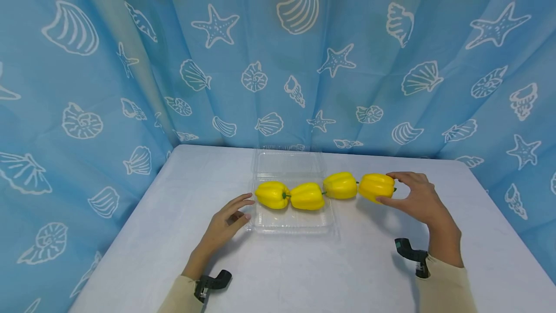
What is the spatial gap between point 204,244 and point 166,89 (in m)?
0.512

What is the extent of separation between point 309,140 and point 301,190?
23.2 cm

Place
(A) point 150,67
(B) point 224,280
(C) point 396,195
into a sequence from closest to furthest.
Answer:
(B) point 224,280, (C) point 396,195, (A) point 150,67

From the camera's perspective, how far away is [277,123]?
0.715 metres

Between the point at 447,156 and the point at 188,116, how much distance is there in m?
0.914

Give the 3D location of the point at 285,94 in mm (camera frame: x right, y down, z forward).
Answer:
(36, -201, 629)

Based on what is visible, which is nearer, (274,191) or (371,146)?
(274,191)

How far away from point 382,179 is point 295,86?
35.2cm

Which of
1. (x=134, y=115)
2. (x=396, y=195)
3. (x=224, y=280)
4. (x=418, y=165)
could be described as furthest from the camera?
(x=418, y=165)

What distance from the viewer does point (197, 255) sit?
0.454 m

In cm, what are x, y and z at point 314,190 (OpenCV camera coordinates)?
(10.8, 9.7, 56.0)

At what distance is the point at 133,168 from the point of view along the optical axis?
59.8 centimetres

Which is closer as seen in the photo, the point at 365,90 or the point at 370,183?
the point at 370,183

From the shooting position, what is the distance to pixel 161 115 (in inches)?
28.81

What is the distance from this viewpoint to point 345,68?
56.3 centimetres

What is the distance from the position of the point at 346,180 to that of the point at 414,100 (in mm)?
319

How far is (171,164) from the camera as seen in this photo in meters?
0.719

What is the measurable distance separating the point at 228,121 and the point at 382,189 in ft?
1.639

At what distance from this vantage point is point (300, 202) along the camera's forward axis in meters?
0.559

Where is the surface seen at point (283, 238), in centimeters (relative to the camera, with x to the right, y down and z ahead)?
(2.5, 22.4, 53.5)

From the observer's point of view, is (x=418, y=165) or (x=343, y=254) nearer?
(x=343, y=254)

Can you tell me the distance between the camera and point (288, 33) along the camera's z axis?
1.636 feet

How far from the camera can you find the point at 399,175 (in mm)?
495
